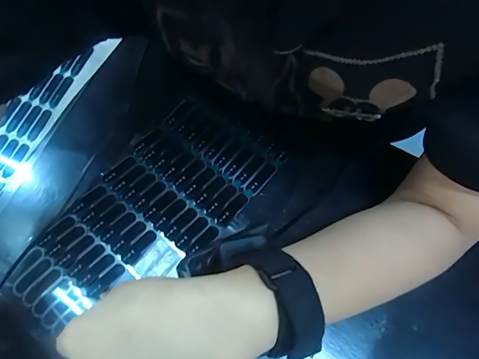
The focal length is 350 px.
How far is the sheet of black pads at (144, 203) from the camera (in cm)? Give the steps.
Opposite edges: (45, 328), (249, 129)
Physical size ~ 25.8 cm
Size in the image = sqrt((249 - 45)**2 + (328 - 129)**2) = 285 px
Depth = focal length * physical size / size in the image = 350 * 25.8 / 285 = 31.7 cm
